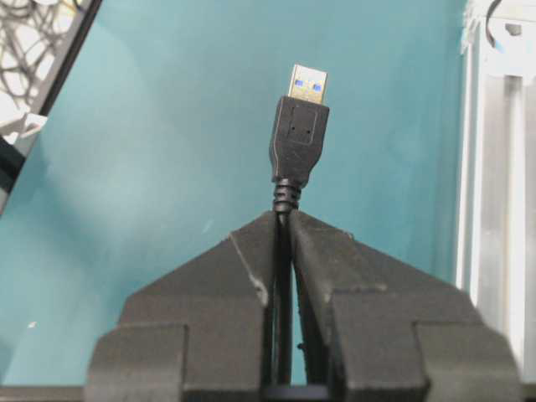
Question: Report the depth value at the plug located at <299, 138>.
Answer: 0.161 metres

Question: What's the grasp width for the plug located at <299, 138>?
Answer: 0.015 metres

